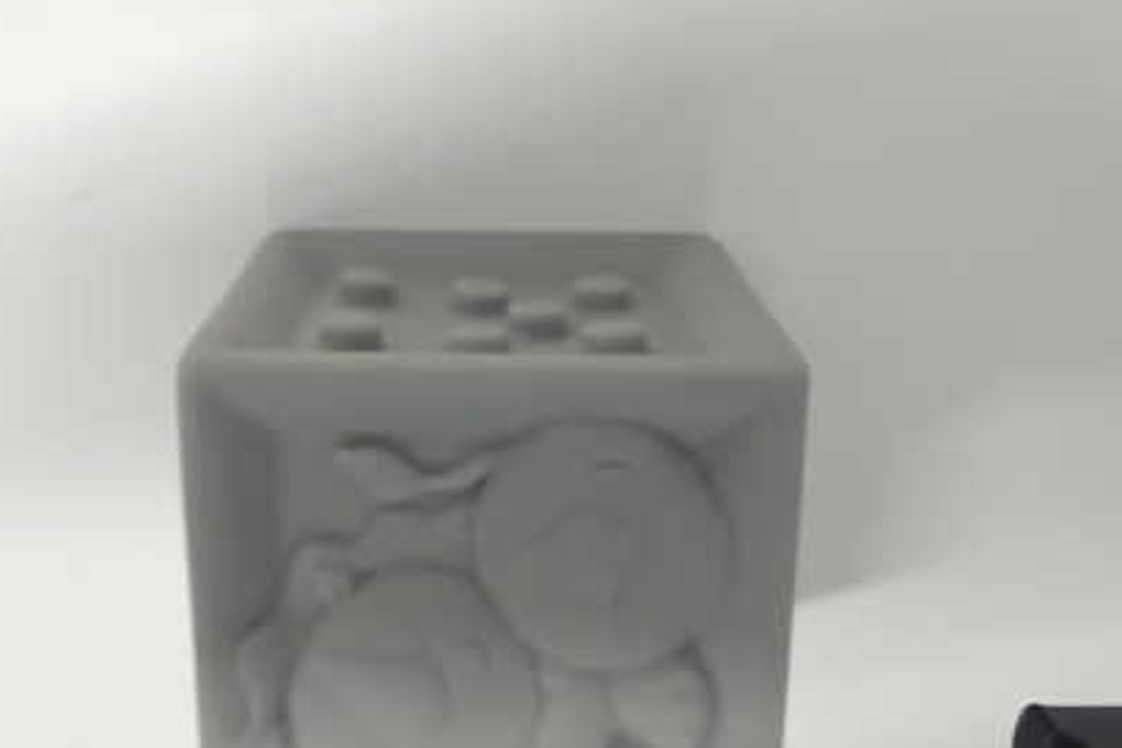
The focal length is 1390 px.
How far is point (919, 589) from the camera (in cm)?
18.3
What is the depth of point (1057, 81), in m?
0.163
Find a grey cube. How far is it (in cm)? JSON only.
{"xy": [493, 466], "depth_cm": 12.3}
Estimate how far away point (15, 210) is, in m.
0.169
